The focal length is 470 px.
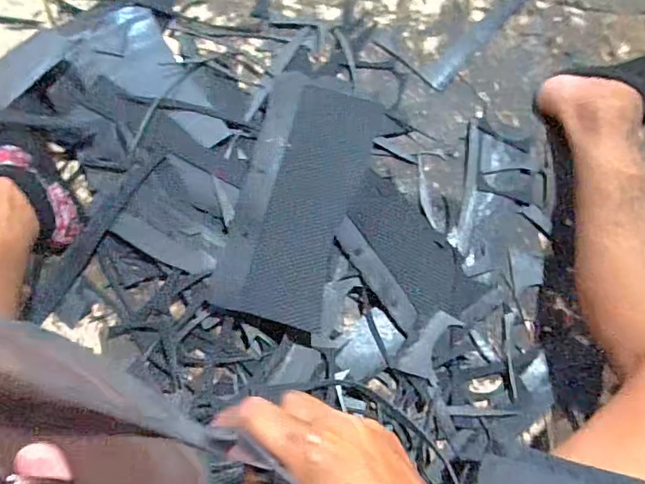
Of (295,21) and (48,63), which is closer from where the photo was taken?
(48,63)

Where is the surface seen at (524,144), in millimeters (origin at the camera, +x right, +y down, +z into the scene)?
(258, -124, 620)

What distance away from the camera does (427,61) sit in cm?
65.2

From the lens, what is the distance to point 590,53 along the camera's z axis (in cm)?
66.5

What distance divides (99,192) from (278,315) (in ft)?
0.854

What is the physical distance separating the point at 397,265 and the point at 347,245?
2.50 inches

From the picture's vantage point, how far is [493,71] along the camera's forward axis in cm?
64.8

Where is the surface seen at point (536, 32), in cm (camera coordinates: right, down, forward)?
(29.2, -28.6, 66.5)

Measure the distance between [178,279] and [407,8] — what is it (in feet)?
1.596

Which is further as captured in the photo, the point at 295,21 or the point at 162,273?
the point at 295,21

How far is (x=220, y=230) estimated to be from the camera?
53.9 cm

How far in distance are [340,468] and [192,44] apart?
1.873 feet

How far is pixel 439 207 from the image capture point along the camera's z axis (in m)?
0.597

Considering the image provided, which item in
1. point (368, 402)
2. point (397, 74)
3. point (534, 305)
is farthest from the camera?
point (397, 74)

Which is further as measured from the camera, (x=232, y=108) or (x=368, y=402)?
(x=232, y=108)

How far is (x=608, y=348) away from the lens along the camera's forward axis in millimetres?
460

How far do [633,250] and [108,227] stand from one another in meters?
0.556

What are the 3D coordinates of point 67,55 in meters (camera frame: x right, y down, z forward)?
(-0.332, -0.242, 0.596)

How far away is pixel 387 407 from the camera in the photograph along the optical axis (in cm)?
51.7

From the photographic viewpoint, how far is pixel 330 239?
553 mm

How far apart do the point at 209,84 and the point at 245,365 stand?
356mm

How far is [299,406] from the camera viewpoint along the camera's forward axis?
284 mm

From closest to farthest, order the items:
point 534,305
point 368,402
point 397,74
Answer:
point 368,402 → point 534,305 → point 397,74
